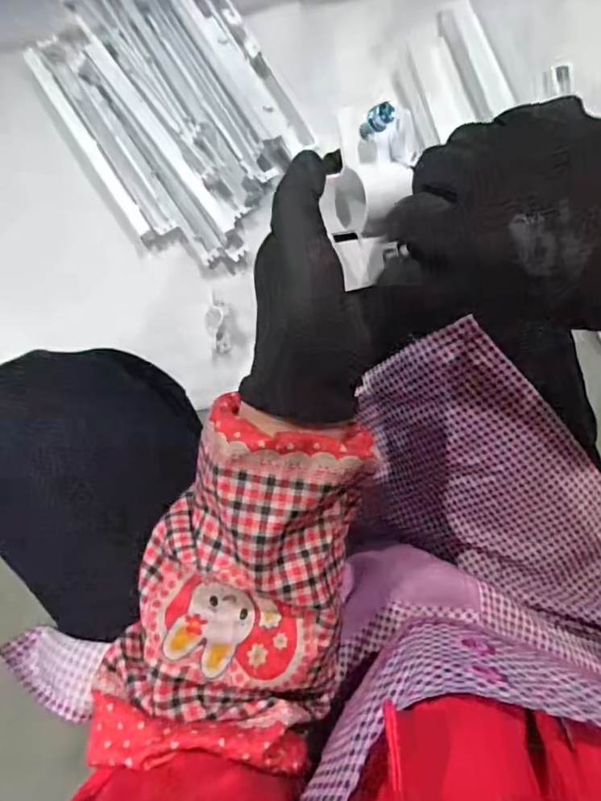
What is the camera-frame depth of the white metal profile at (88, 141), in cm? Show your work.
Opposite edges: (33, 48), (162, 238)
Physical size across the view ≈ 32.9 cm
Apparent size = √((162 − 33)² + (238 − 48)²) = 230 px
Focal length ≈ 530 px
Depth = focal length × physical size ÷ apparent size = 530 × 32.9 ÷ 230 = 75.8 cm
